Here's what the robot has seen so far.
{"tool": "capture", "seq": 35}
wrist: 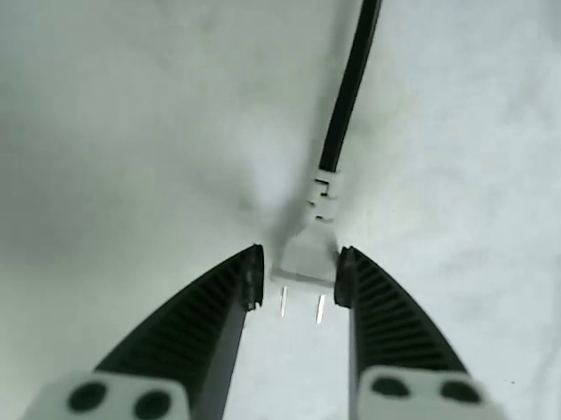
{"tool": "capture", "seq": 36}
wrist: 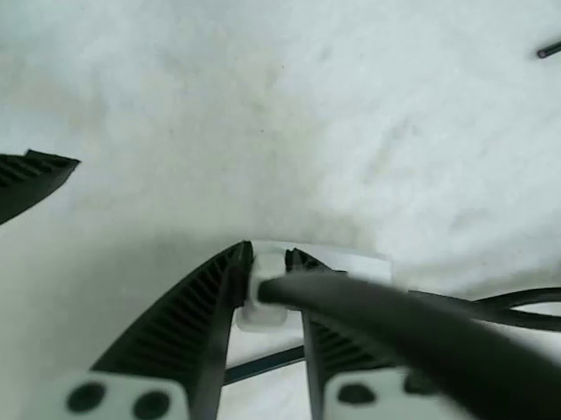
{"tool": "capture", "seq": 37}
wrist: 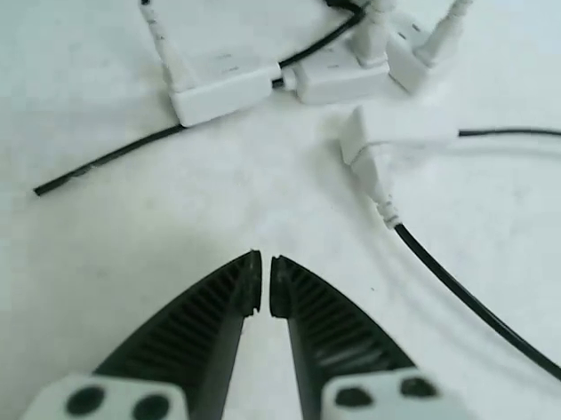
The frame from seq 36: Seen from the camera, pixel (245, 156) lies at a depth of 16.3 cm.
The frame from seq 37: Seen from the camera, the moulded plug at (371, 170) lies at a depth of 18.9 cm.
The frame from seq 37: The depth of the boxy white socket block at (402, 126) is 19.2 cm.
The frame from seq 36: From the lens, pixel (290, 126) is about 16.3 cm away.
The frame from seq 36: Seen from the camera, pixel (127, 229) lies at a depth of 16.1 cm.
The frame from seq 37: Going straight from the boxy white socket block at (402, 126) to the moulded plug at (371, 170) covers 2.7 cm.
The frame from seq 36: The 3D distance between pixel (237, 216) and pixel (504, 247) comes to 11.0 cm.
